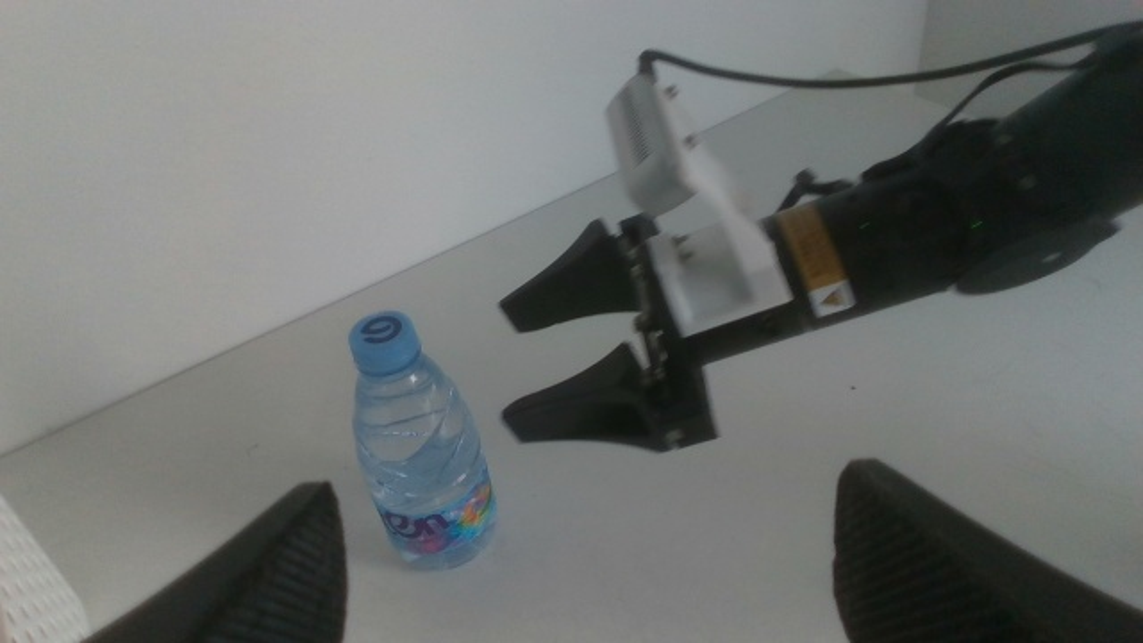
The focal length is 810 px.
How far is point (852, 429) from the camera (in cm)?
51.8
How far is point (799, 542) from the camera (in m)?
0.461
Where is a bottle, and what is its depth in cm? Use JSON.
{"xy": [415, 429], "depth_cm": 42.2}
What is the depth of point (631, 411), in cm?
34.6
